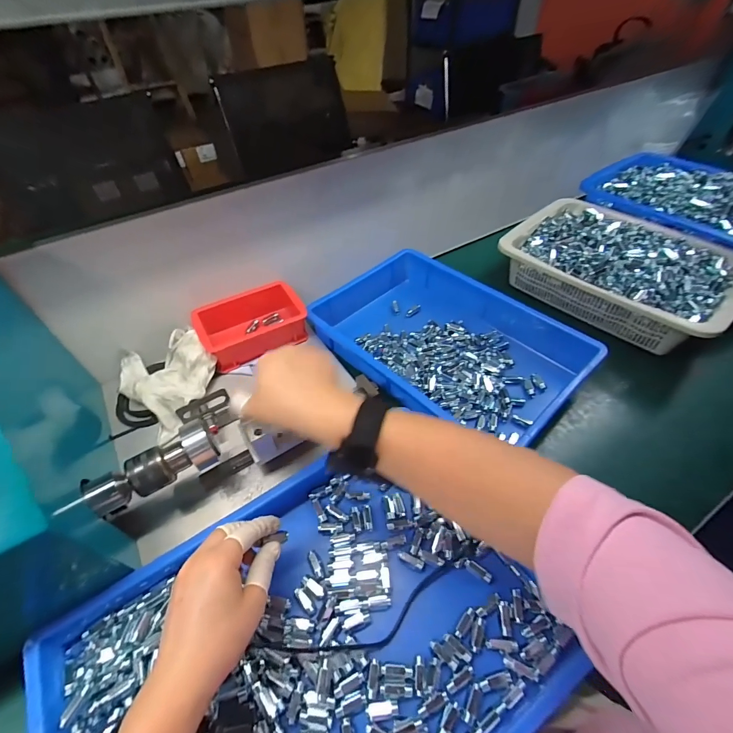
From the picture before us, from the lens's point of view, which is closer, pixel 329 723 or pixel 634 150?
pixel 329 723

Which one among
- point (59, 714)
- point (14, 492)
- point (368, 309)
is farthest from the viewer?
point (368, 309)

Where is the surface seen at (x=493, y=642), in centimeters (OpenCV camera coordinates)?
(11.5, 24.9, 33.7)

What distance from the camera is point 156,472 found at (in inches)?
14.12

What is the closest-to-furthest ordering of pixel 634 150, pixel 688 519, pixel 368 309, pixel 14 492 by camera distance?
pixel 14 492 → pixel 688 519 → pixel 368 309 → pixel 634 150

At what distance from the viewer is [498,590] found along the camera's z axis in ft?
1.188

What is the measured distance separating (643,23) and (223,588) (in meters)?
1.873

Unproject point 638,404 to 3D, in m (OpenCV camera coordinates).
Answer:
(0.396, 0.055, 0.543)

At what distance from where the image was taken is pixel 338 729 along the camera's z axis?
0.304 metres

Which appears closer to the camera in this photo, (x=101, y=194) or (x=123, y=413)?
(x=123, y=413)

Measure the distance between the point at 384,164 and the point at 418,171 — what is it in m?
0.063

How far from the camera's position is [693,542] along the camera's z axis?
242mm

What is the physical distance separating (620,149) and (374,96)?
1.711 meters

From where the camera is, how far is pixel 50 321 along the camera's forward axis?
45.8 cm

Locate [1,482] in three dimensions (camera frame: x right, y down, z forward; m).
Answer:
(-0.260, 0.083, 0.266)

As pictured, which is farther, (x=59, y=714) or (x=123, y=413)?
(x=123, y=413)

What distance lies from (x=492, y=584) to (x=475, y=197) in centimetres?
66.6

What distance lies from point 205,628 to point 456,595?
22.9 centimetres

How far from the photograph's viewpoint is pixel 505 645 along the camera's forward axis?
0.332 metres

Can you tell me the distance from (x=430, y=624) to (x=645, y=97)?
102.3 cm

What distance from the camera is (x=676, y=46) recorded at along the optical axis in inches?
44.53

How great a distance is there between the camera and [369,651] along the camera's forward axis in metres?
0.338

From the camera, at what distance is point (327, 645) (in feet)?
1.115
